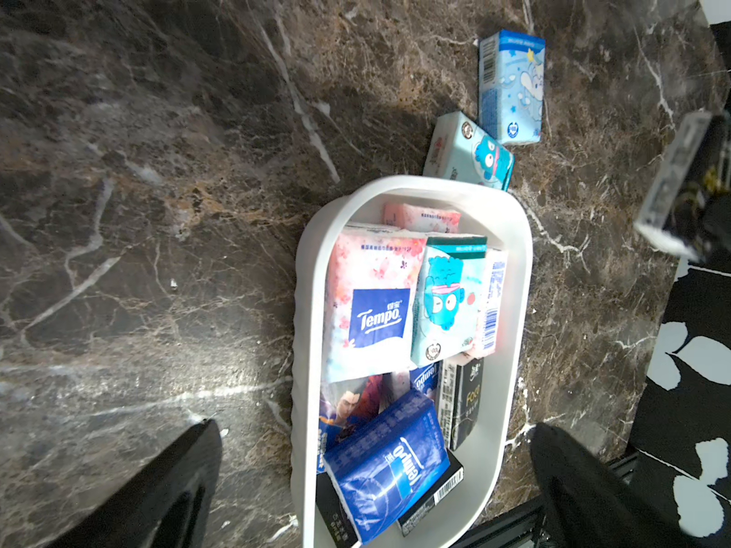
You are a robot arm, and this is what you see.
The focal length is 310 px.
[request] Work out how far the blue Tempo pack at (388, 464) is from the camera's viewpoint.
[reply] approx. 7.3 in
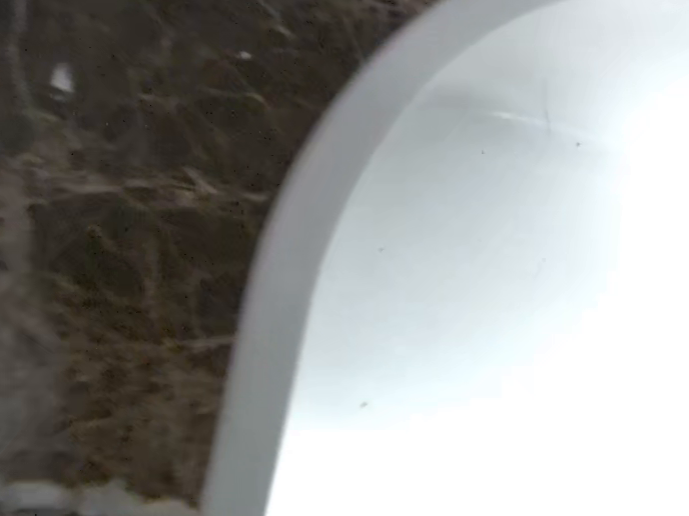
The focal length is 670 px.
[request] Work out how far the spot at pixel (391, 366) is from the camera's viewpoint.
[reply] approx. 5.3 in
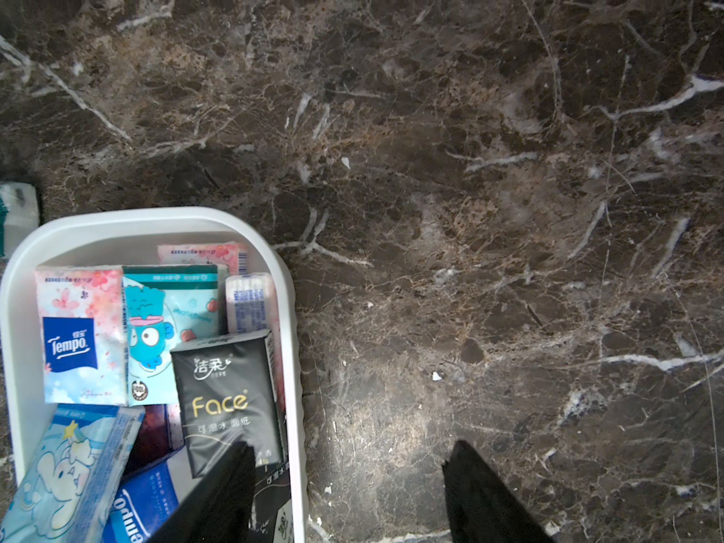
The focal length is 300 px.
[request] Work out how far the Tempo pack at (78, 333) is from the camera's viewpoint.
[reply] approx. 6.3 in
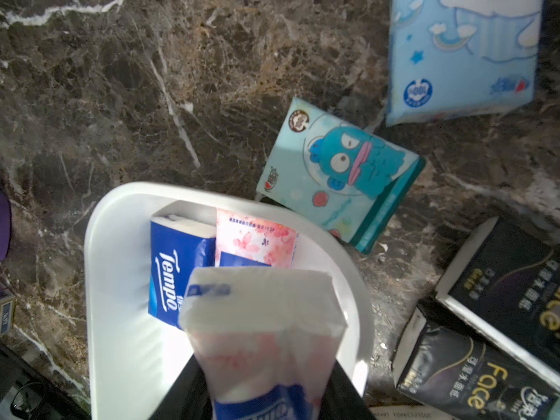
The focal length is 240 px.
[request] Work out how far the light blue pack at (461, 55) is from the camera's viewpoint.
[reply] approx. 4.3 in
